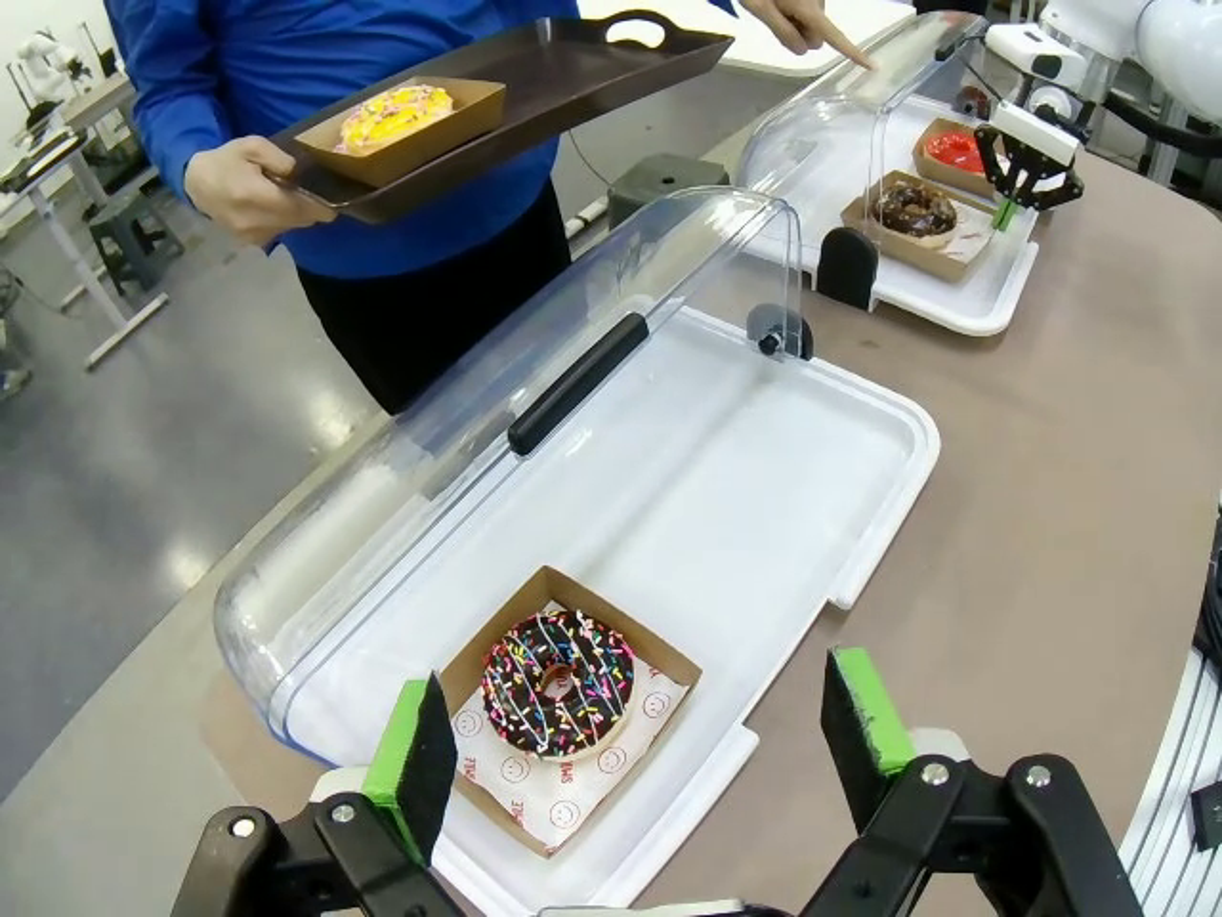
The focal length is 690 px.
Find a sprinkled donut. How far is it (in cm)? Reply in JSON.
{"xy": [558, 673], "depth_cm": 39.7}
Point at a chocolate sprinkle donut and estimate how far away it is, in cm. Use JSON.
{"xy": [909, 209], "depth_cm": 63.1}
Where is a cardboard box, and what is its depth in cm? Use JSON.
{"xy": [548, 583], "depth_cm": 44.7}
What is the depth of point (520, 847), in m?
0.368
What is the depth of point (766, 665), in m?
0.414
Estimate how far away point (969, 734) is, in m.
0.369
